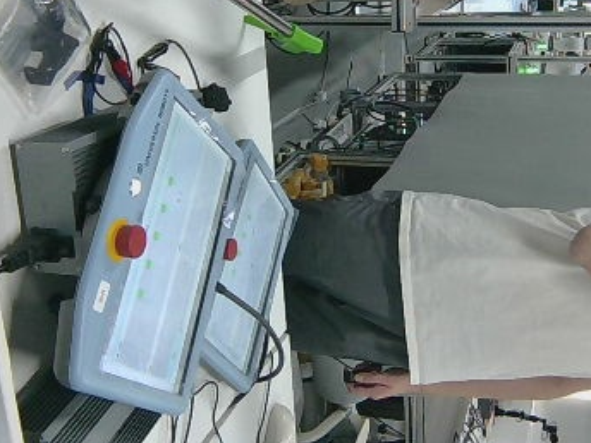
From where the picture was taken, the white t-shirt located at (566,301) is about 49.9 inches away.
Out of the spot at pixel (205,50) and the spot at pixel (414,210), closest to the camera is the spot at pixel (205,50).
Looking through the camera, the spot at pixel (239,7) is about 43.4 inches away.
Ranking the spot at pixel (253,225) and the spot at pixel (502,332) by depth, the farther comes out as the spot at pixel (502,332).
